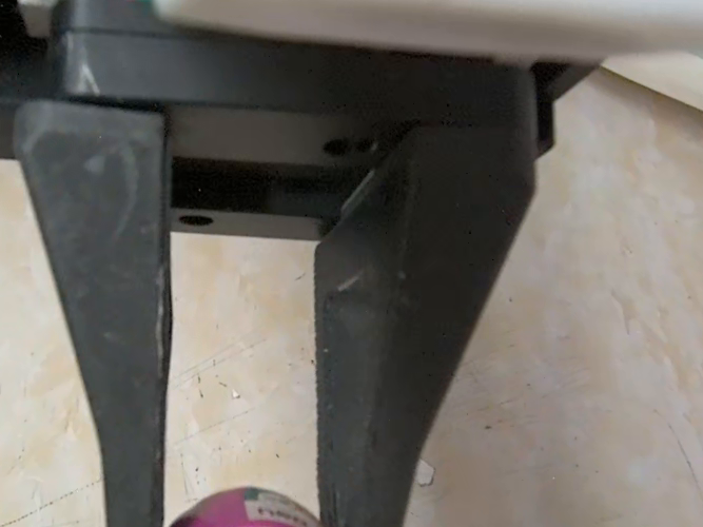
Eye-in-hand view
From the viewpoint of this photo, the spot at (67,101) is 9.2cm away.
For the spot at (408,350) versus the spot at (570,367), closer to the camera is the spot at (408,350).
Seen from the camera, the spot at (564,406) lies at a depth of 42.4cm.
Weighing the spot at (451,121) against the spot at (610,456) for camera distance, the nearer is the spot at (451,121).
Relative to the camera, the spot at (267,522) sits at a depth of 10.9cm.
